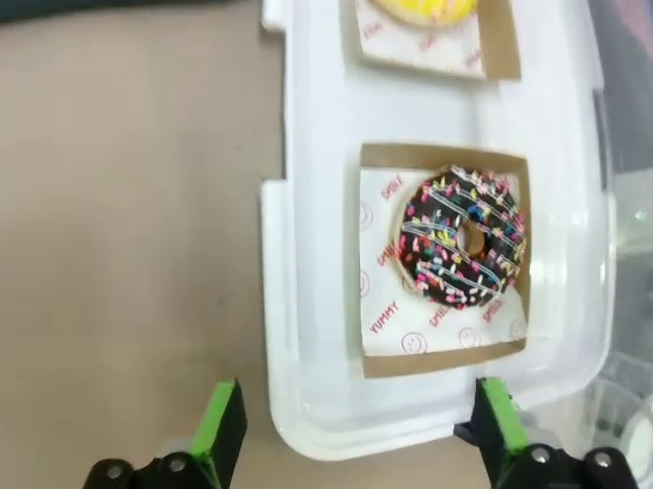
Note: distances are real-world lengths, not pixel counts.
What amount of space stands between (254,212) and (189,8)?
0.471ft

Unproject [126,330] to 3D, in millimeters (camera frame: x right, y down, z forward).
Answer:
(-125, 53, 249)

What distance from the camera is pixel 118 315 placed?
0.248 meters

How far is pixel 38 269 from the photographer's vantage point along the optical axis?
241 mm

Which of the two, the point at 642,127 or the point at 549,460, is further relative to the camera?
the point at 642,127

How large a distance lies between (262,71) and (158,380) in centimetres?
20.5

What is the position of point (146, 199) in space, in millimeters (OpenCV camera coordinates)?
(-110, -28, 250)

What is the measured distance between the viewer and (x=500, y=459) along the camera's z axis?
0.327 feet

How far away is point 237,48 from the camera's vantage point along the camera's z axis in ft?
0.839

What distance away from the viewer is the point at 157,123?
25.1 cm

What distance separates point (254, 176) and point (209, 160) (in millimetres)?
29

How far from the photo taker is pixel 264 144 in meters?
0.260

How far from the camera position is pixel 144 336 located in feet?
0.821

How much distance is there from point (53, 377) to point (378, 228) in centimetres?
23.3

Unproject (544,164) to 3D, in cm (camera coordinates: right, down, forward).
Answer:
(15.6, -5.8, 28.3)

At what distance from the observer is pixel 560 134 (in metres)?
0.285

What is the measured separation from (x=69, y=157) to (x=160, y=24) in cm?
10.4

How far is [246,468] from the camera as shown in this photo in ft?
0.852

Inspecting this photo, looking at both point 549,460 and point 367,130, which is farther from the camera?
point 367,130

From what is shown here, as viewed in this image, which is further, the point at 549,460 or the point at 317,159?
the point at 317,159

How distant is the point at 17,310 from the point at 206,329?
0.444ft
